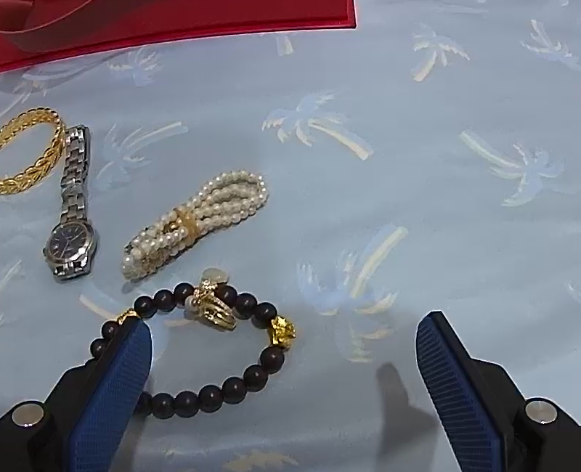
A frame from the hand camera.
The range from the camera to the spot at pixel (233, 15) is 255 millimeters.
Between the spot at pixel (106, 114) and the spot at pixel (281, 467), the object deeper in the scene is the spot at pixel (106, 114).
Along the camera's viewing axis, the spot at pixel (141, 112) is 228 millimeters out.
